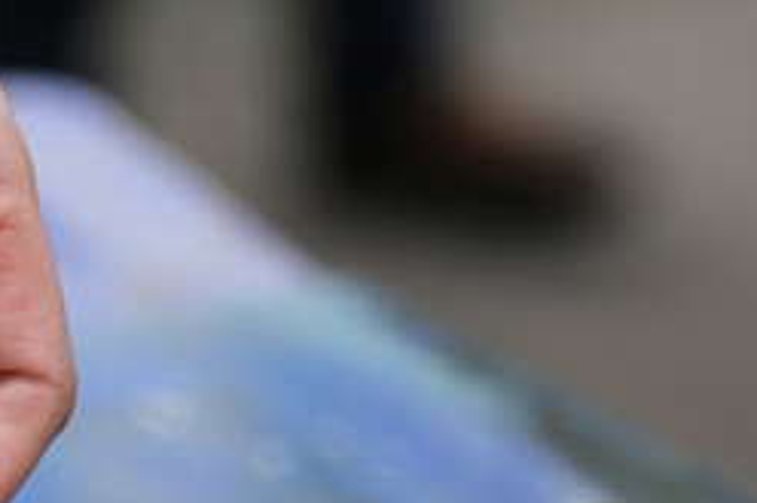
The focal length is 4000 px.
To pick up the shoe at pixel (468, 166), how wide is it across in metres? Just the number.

0.11

